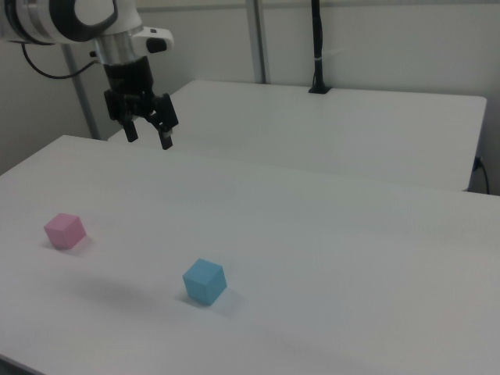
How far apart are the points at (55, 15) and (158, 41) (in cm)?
17.4
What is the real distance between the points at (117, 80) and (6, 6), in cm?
19.0
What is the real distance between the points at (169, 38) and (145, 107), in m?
0.13
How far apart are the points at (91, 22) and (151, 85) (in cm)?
17.0
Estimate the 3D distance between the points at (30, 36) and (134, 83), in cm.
17.0
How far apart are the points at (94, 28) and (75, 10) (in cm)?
3.8
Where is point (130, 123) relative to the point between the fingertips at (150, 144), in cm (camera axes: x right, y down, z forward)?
-4.0, -4.1, 0.6
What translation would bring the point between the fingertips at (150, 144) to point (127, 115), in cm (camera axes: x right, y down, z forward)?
-3.8, -5.2, -2.1
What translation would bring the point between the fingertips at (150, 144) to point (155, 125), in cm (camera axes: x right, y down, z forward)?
2.2, -2.8, -5.8
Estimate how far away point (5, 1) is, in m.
0.69
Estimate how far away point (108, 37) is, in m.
0.75
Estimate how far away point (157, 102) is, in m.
0.81
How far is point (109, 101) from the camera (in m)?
0.88
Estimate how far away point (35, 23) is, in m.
0.67
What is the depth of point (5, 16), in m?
0.69
